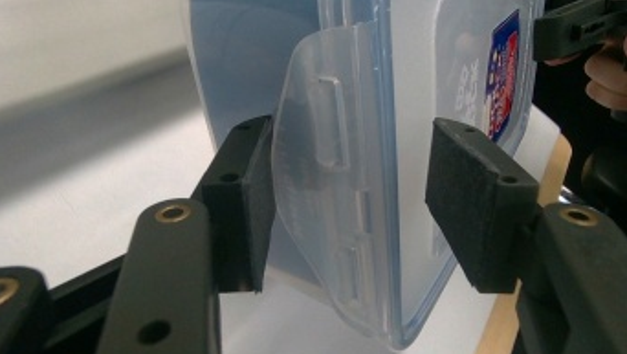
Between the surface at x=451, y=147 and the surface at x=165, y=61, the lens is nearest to the surface at x=451, y=147.
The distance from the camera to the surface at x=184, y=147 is nine inches.
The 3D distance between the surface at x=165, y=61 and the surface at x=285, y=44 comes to seven inches.
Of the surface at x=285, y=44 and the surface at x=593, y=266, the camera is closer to the surface at x=593, y=266.
